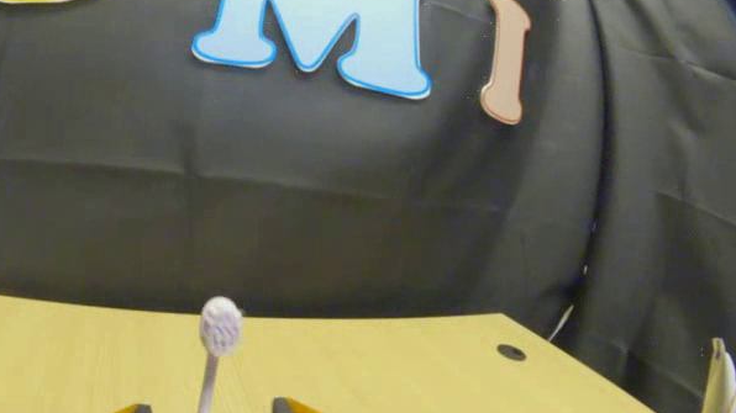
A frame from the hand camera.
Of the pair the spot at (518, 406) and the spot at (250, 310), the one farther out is the spot at (250, 310).
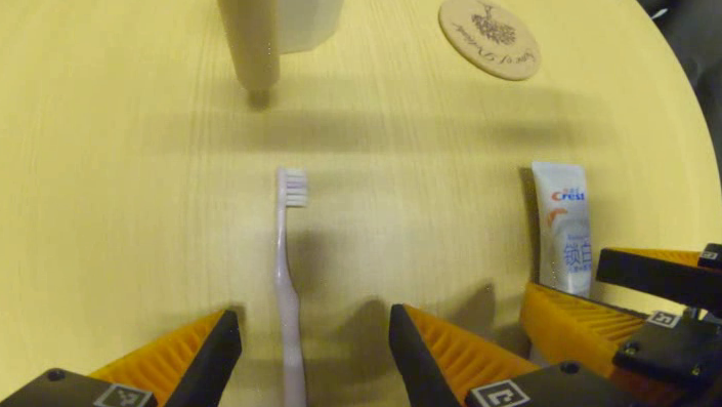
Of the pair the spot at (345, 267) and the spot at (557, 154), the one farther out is the spot at (557, 154).
